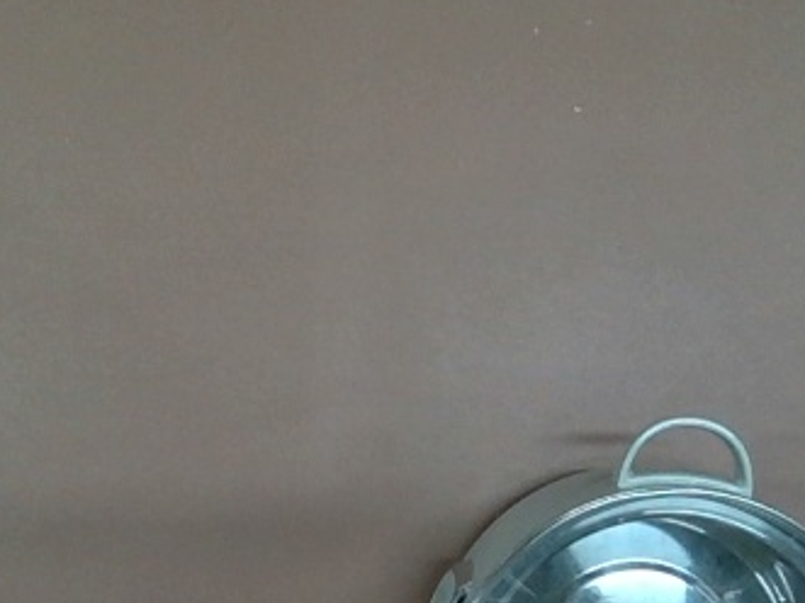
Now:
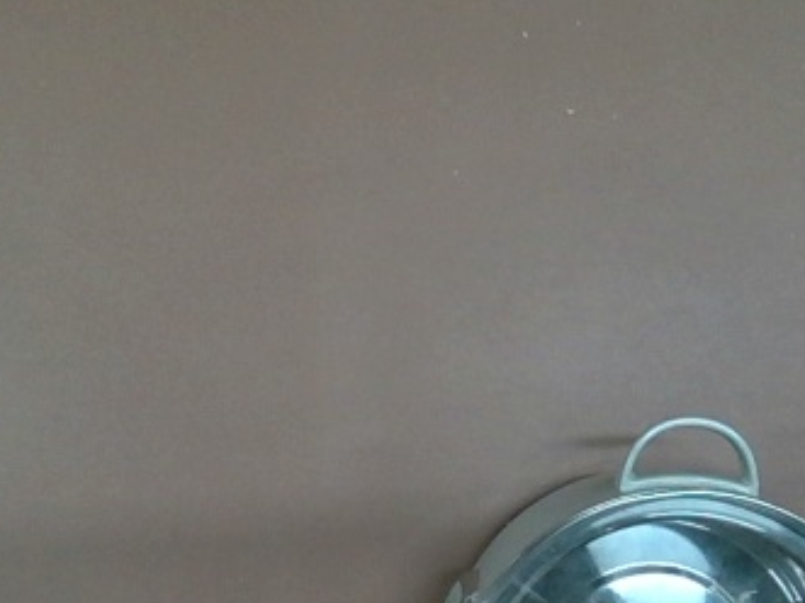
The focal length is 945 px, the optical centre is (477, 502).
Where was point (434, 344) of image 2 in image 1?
[432, 333]
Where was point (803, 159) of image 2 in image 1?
[802, 169]
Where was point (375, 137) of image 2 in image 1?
[382, 123]
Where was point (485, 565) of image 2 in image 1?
[477, 556]
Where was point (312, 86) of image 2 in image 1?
[321, 68]
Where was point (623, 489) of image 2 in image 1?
[621, 486]
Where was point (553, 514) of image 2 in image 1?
[547, 508]
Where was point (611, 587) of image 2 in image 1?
[597, 582]
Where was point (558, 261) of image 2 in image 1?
[558, 257]
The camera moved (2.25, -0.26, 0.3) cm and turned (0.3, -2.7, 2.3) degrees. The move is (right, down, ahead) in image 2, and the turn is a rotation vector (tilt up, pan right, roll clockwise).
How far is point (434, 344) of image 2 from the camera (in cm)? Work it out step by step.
Match in image 1: (432, 333)
Lens distortion: small
Without the rotation = (432, 333) rotated by (-0.3, 2.7, -2.3) degrees = (470, 339)
Disparity in x = 470 - 434 = 36 px
Pixels from centre = 470 - 477 = -7 px
Depth = (focal length * move right - pixels from centre * move ahead) / disparity = (945 * 2.25 - (-7) * 0.3) / 36 = (2126.25 - (-2.1)) / 36 = 2128.35 / 36 = 59.1 cm
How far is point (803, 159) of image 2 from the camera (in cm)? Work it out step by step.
Match in image 1: (802, 169)
Lens distortion: small
Without the rotation = (802, 169) rotated by (-0.3, 2.7, -2.3) degrees = (838, 155)
Disparity in x = 838 - 803 = 35 px
Pixels from centre = 838 - 477 = 361 px
Depth = (focal length * move right - pixels from centre * move ahead) / disparity = (945 * 2.25 - 361 * 0.3) / 35 = (2126.25 - 108.3) / 35 = 2017.95 / 35 = 57.7 cm
